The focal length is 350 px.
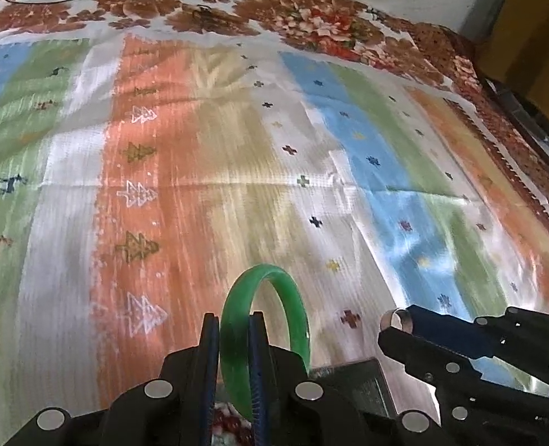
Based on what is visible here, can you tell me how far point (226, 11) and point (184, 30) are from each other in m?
0.17

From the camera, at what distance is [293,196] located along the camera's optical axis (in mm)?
393

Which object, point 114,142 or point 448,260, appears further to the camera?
point 448,260

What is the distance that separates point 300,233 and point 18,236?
0.28 meters

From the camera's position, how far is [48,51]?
1.514 feet

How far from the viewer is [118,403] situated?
0.07 meters

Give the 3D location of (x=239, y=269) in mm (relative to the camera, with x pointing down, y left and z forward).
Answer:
(42, 32, 315)

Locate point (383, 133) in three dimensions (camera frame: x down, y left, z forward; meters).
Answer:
(-0.157, -0.192, 0.574)

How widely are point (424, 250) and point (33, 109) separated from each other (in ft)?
1.80

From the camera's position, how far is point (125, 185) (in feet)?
1.10

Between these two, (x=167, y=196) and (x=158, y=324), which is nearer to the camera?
(x=158, y=324)

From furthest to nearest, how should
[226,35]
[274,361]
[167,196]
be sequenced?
[226,35] > [167,196] > [274,361]

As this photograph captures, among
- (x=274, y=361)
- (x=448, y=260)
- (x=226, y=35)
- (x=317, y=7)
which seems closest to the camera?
(x=274, y=361)

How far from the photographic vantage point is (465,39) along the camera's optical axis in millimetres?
1028

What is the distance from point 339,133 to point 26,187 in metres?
0.43

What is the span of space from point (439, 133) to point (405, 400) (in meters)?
0.59

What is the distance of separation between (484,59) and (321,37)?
0.66m

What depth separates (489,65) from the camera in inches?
37.74

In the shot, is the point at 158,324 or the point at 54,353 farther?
the point at 158,324

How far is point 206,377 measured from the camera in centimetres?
8.2

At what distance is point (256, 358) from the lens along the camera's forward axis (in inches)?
3.58

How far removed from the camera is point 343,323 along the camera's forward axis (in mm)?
313

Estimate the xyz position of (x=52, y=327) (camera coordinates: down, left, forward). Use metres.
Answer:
(0.080, 0.170, 0.218)
